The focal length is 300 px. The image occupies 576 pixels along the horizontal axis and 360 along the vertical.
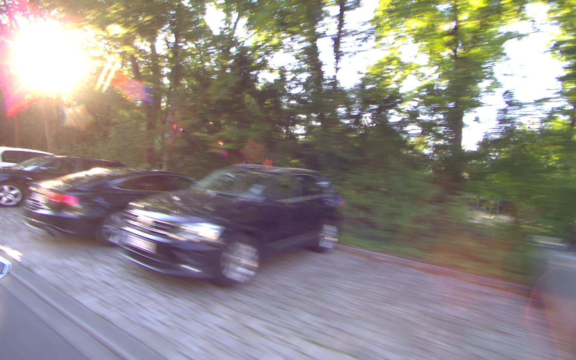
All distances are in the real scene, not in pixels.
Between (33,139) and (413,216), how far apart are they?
25499 millimetres

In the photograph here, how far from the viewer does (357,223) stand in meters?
7.48

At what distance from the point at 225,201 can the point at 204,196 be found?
356mm

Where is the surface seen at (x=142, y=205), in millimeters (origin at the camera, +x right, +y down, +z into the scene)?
(-1871, 221, 3785)

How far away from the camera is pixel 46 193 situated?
467 centimetres

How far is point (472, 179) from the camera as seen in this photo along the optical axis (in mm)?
9002

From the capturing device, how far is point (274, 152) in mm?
9994

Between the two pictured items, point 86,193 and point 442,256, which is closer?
point 86,193

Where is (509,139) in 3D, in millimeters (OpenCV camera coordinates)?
(5385, -1143, 7242)

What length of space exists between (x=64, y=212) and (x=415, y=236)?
22.6 feet

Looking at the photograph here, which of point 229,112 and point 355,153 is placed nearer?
point 355,153

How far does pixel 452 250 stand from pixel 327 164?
4.14 metres

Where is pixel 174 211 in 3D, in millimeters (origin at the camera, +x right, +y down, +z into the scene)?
(-1340, 270, 3464)

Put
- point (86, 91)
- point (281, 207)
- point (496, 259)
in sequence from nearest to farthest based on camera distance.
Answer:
point (281, 207), point (496, 259), point (86, 91)

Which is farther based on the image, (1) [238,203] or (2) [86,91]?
(2) [86,91]

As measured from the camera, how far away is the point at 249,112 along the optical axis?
10556 mm

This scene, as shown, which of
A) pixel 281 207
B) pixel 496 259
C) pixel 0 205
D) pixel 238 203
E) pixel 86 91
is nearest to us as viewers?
pixel 238 203

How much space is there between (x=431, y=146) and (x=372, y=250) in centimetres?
366

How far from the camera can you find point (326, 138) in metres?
7.65

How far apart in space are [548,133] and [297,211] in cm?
617

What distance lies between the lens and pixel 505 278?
522 cm

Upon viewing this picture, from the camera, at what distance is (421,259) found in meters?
5.99

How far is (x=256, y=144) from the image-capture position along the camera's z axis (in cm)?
957
